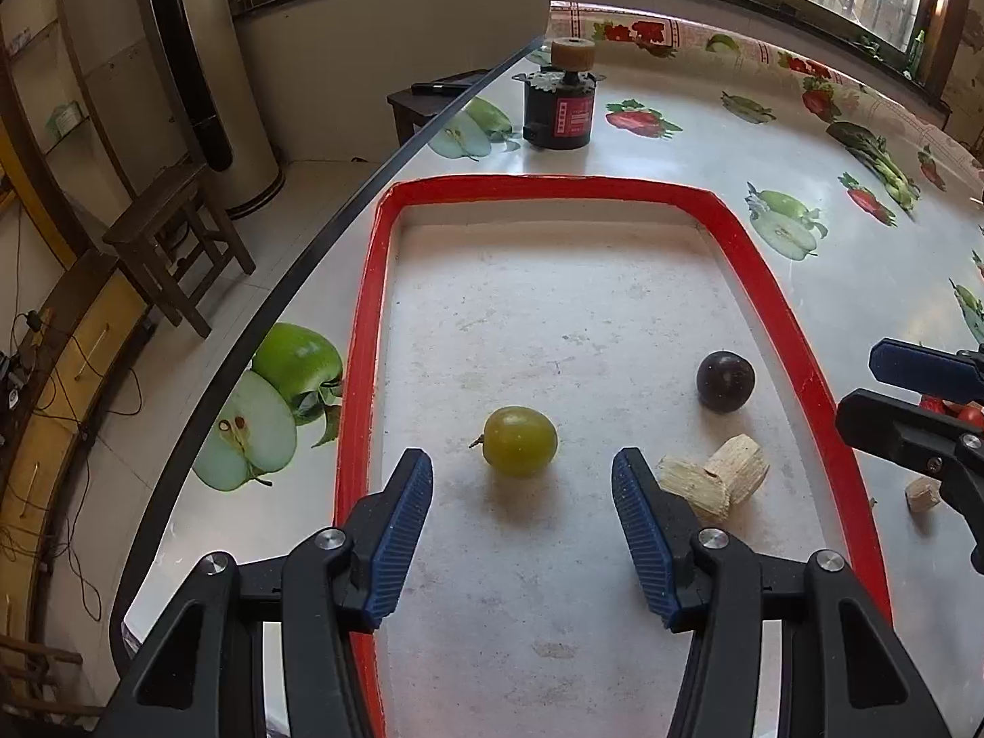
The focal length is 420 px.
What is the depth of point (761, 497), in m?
0.155
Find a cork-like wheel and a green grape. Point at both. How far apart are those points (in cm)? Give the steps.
Cork-like wheel: pixel (572, 54), depth: about 25.1 cm
Green grape: pixel (520, 439), depth: about 14.4 cm
Difference in the image plane: about 25.2 cm
Depth difference = 25.1 - 14.4 = 10.7 cm
Distance = sqrt(difference in the image plane^2 + depth difference^2) = sqrt(25.2^2 + 10.7^2) = 27.4 cm
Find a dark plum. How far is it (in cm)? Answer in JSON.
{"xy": [725, 381], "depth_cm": 16.5}
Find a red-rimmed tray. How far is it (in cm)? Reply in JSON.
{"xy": [359, 339], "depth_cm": 15.8}
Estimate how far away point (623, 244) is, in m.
0.237
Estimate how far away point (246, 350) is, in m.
0.182
